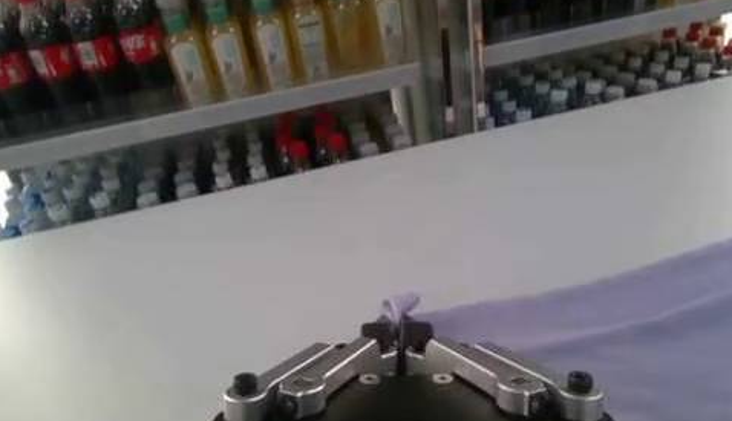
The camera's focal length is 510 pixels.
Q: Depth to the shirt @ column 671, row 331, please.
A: Roughly 234 millimetres.
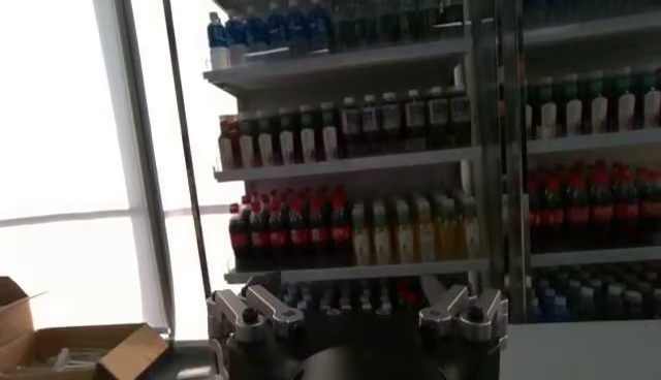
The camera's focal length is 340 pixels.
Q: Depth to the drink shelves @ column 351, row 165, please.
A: Roughly 1126 millimetres.
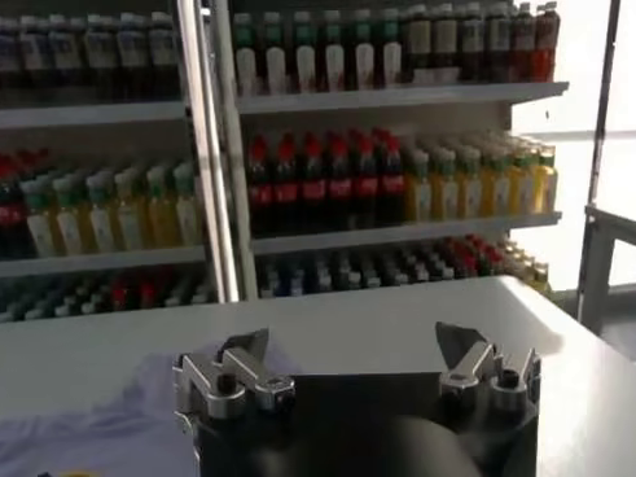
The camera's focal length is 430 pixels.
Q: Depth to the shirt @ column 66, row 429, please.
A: Roughly 394 millimetres.
